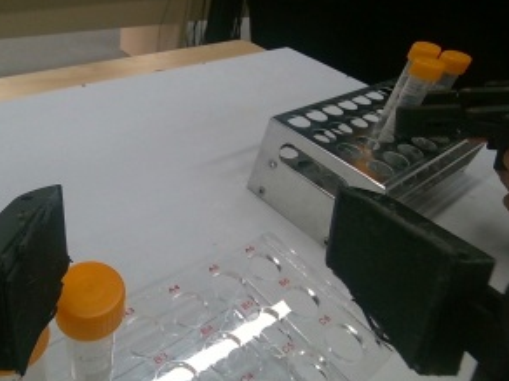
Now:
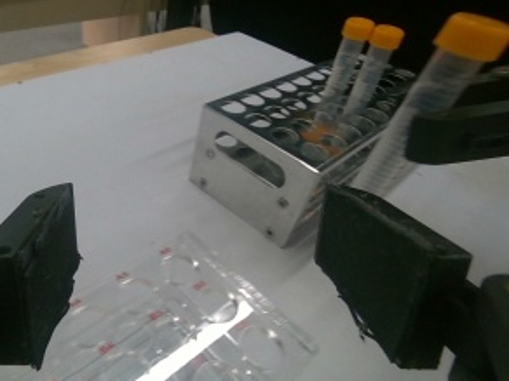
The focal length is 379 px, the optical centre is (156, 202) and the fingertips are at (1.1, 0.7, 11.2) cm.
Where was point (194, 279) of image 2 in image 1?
[278, 275]
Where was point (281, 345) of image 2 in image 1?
[361, 341]
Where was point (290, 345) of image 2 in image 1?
[370, 341]
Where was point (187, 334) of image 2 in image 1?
[272, 326]
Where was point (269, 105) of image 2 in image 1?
[332, 121]
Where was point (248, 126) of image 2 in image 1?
[314, 140]
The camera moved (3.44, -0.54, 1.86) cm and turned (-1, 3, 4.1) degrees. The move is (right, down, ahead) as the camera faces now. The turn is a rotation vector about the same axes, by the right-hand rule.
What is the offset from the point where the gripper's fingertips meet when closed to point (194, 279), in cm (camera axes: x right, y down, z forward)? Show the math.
In image 1: (278, 275)
Lens distortion: small
Corrected for the turn = (278, 275) rotated by (1, -3, -4.1) degrees = (261, 259)
Shift in x = 261 − 194 = 67 px
Pixels from centre = 261 − 156 = 105 px
Depth = (focal length × move right − pixels from centre × move ahead) ÷ shift = (379 × 3.44 − 105 × 1.86) ÷ 67 = (1303.76 − 195.3) ÷ 67 = 1108.46 ÷ 67 = 16.5 cm
Right of the camera = (x − centre x) × depth ÷ focal length = (194 − 156) × 16.5 ÷ 379 = 1.7 cm
Down from the camera = (y − centre y) × depth ÷ focal length = (279 − 202) × 16.5 ÷ 379 = 3.4 cm
Offset = (right, down, depth) − fingertips = (1.7, 3.4, 16.5) − (1.1, 0.7, 11.2) = (0.6, 2.7, 5.3) cm
If I closed now, would that point be between the fingertips? no
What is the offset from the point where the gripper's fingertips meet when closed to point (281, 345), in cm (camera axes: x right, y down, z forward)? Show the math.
In image 1: (361, 341)
Lens distortion: small
Corrected for the turn = (361, 341) rotated by (1, -3, -4.1) degrees = (344, 316)
Shift in x = 344 − 281 = 63 px
Pixels from centre = 344 − 156 = 188 px
Depth = (focal length × move right − pixels from centre × move ahead) ÷ shift = (379 × 3.44 − 188 × 1.86) ÷ 63 = (1303.76 − 349.68) ÷ 63 = 954.08 ÷ 63 = 15.1 cm
Right of the camera = (x − centre x) × depth ÷ focal length = (281 − 156) × 15.1 ÷ 379 = 5.0 cm
Down from the camera = (y − centre y) × depth ÷ focal length = (345 − 202) × 15.1 ÷ 379 = 5.7 cm
Offset = (right, down, depth) − fingertips = (5.0, 5.7, 15.1) − (1.1, 0.7, 11.2) = (3.9, 5.0, 3.9) cm
If I closed now, would that point be between the fingertips? no
